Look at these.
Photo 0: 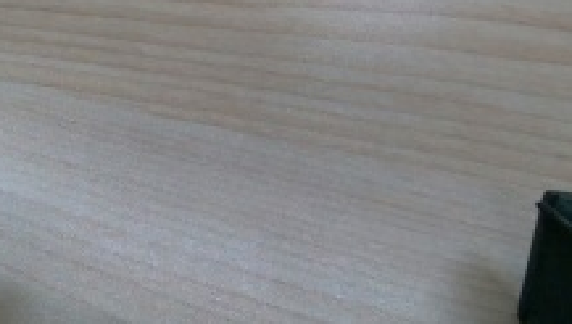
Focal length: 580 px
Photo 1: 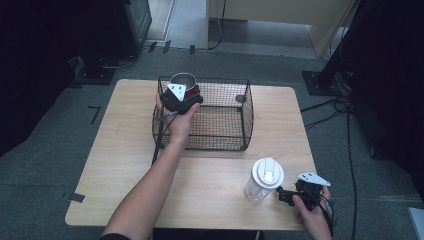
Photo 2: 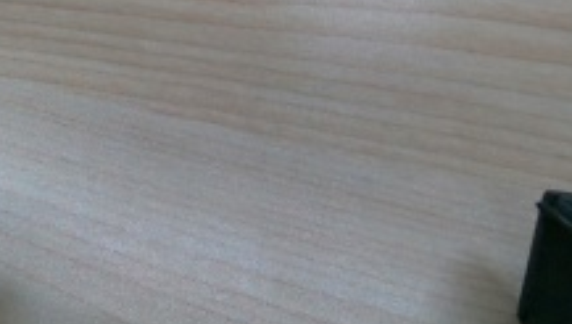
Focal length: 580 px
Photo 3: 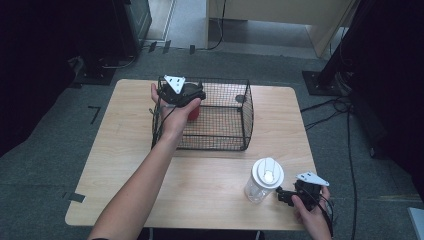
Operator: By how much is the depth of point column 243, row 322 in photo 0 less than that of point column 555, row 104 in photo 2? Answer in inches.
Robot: 1.2
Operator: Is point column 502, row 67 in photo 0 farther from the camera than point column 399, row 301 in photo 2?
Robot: yep
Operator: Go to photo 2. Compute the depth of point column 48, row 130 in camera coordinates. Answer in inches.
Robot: 4.2
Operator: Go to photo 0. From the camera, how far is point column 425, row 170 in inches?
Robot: 4.5
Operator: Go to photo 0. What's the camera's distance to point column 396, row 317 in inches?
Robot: 3.9
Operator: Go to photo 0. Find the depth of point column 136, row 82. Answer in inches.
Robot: 4.6
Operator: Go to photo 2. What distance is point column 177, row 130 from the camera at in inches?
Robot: 4.4
